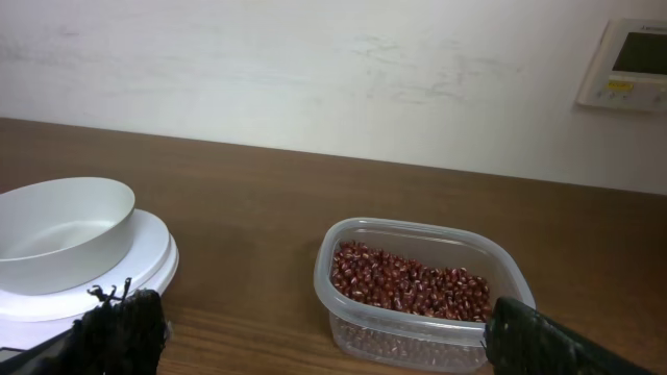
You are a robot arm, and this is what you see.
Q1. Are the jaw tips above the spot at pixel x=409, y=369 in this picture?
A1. yes

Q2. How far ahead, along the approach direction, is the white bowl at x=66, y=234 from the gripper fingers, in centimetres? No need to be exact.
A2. about 19 centimetres

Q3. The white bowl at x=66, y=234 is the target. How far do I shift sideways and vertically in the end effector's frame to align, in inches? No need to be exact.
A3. left by 10 inches / down by 4 inches

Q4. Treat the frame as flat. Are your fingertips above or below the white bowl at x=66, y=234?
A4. below

